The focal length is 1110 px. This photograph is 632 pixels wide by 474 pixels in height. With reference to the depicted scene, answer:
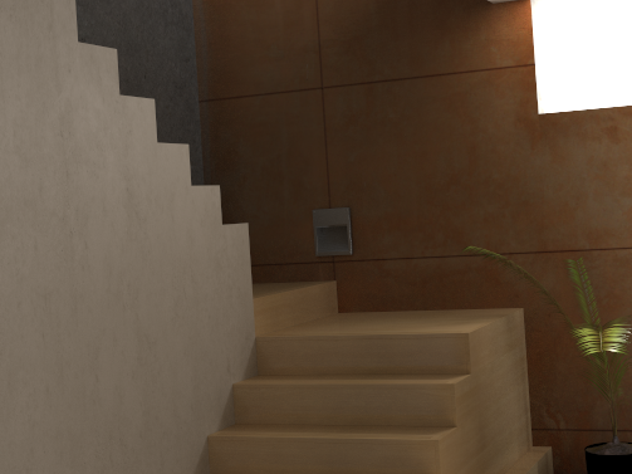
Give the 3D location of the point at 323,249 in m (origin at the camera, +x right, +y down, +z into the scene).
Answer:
(0.04, 0.07, 6.23)

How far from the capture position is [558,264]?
5699 mm

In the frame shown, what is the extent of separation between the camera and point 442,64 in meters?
5.90

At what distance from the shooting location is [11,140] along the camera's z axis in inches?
149

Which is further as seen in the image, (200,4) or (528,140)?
(200,4)

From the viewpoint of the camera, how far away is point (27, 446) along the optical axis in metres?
3.79

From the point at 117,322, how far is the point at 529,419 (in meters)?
2.46

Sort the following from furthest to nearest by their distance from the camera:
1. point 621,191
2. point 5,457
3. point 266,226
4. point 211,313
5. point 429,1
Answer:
1. point 266,226
2. point 429,1
3. point 621,191
4. point 211,313
5. point 5,457

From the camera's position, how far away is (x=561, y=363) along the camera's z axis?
18.8 ft

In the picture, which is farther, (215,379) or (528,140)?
(528,140)

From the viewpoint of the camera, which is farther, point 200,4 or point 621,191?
point 200,4

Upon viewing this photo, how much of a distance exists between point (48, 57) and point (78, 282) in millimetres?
815

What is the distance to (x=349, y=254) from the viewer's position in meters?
6.16

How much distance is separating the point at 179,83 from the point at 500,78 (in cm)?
183

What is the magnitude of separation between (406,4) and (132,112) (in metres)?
2.09

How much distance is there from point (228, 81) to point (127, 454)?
2742mm

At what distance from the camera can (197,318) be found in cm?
484

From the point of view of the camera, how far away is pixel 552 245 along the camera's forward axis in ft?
18.7

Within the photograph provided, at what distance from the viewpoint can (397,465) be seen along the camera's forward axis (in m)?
4.51

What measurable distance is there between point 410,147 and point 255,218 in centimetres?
102

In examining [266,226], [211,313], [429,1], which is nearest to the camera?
[211,313]

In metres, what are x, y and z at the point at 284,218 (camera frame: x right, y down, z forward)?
(-0.18, -0.11, 6.33)

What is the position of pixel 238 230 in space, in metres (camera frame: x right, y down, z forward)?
(-0.36, -0.03, 5.21)
